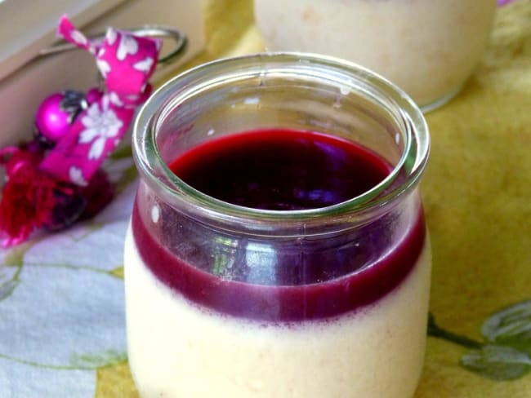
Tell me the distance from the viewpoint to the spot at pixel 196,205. 0.209 m, roughly.
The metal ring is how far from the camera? Looks like 0.334 m.
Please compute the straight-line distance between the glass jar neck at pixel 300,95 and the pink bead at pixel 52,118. Just about 0.087 m.
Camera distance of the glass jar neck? Depth: 0.260 m.
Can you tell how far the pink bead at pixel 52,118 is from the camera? Maybe 0.313 m.
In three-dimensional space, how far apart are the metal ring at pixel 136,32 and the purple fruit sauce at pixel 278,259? It comes to 0.144 m.
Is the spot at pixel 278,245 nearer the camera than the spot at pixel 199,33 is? yes
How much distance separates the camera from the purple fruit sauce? The depth is 0.211 m.
